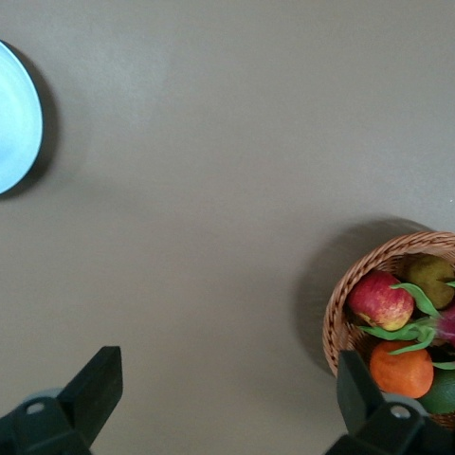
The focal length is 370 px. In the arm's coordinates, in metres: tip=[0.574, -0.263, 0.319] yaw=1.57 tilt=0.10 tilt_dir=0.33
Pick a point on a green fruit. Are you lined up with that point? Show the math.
Green fruit: at (453, 388)
Where the gripper would land: (237, 233)
Error right in the image ≈ 0.263 m
Error up in the image ≈ -0.187 m
Image right, in the arm's axes = (cos(yaw), sin(yaw)) = (cos(1.57), sin(1.57)) = (0.001, 1.000)
Image up, in the arm's axes = (-sin(yaw), cos(yaw)) = (-1.000, 0.001)
Move = error right × image right + error up × image up = 0.263 × (0.001, 1.000) + (-0.187) × (-1.000, 0.001) = (0.187, 0.263) m
New position = tip + move = (0.574, -0.263) + (0.187, 0.263) = (0.761, 0.000) m
Distance to move = √(0.187² + 0.263²) = 0.323 m
Lined up (within 0.02 m)? 0.323 ≥ 0.02, so no
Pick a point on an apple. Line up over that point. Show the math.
Apple: at (386, 307)
Where the gripper would land: (237, 233)
Error right in the image ≈ 0.167 m
Error up in the image ≈ -0.072 m
Image right, in the arm's axes = (cos(yaw), sin(yaw)) = (cos(1.57), sin(1.57)) = (0.001, 1.000)
Image up, in the arm's axes = (-sin(yaw), cos(yaw)) = (-1.000, 0.001)
Move = error right × image right + error up × image up = 0.167 × (0.001, 1.000) + (-0.072) × (-1.000, 0.001) = (0.072, 0.167) m
New position = tip + move = (0.574, -0.263) + (0.072, 0.167) = (0.646, -0.096) m
Distance to move = √(0.072² + 0.167²) = 0.182 m
Already lined up (within 0.02 m)? 0.182 ≥ 0.02, so no
